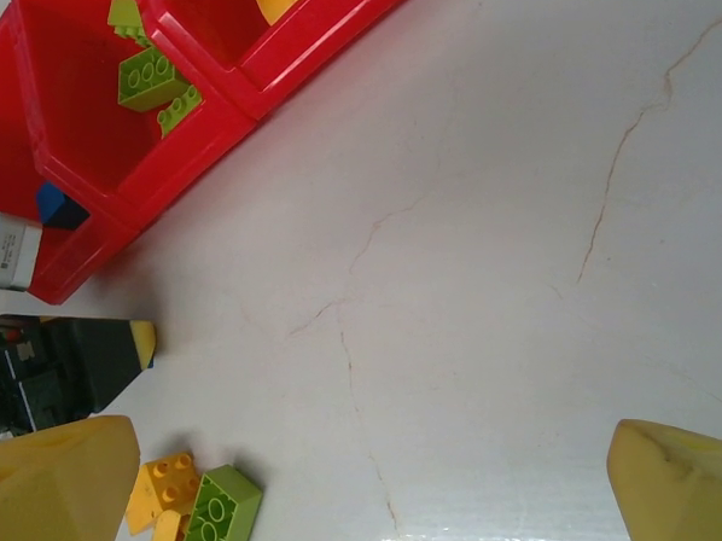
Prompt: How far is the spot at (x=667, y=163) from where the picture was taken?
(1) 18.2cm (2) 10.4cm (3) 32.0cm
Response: (1) 18.2cm

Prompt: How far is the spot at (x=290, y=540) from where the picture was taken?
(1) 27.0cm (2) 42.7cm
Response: (1) 27.0cm

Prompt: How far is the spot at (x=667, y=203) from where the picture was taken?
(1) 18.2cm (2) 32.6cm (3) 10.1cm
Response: (1) 18.2cm

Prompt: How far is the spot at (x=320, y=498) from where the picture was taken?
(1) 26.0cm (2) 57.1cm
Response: (1) 26.0cm

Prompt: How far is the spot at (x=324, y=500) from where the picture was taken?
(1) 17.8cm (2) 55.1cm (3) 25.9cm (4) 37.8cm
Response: (3) 25.9cm

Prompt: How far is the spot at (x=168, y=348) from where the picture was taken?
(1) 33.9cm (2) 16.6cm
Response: (1) 33.9cm

